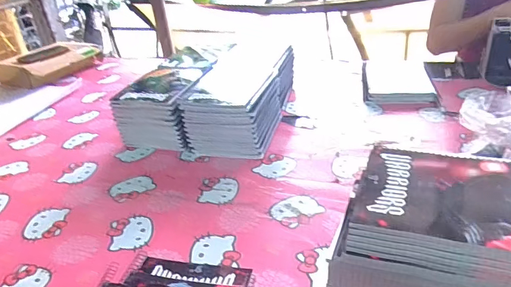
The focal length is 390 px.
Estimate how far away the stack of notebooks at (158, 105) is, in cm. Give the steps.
Opposite edges: (123, 141), (235, 44)
Actual size: about 34.9 cm
Apparent size = sqrt((235 - 123)^2 + (141 - 44)^2) = 148 px
Distance = focal length * actual size / apparent size = 390 * 34.9 / 148 = 92.0 cm
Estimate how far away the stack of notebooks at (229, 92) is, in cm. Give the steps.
Opposite edges: (254, 39), (254, 159)
Actual size: about 28.6 cm
Apparent size = 159 - 39 = 120 px
Distance = focal length * actual size / apparent size = 390 * 28.6 / 120 = 93.0 cm
